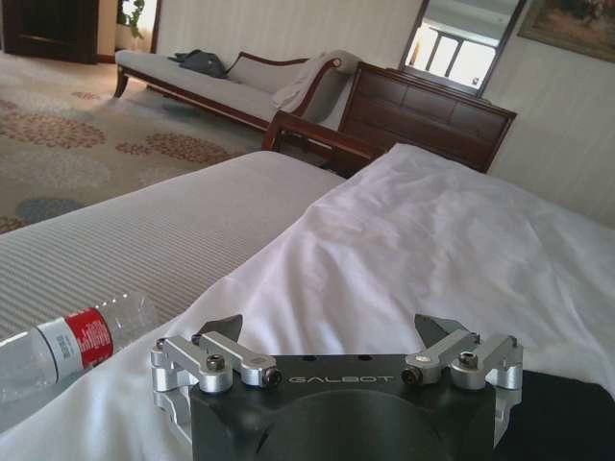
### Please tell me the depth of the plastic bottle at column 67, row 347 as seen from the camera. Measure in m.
Around 0.38 meters

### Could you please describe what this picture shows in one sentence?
A robot gripper marked GALBOT is held over a bed with white bedding and a clear plastic bottle with a red and white label, in a carpeted room with a chaise longue, a dark wooden cabinet and a mirror in the background.

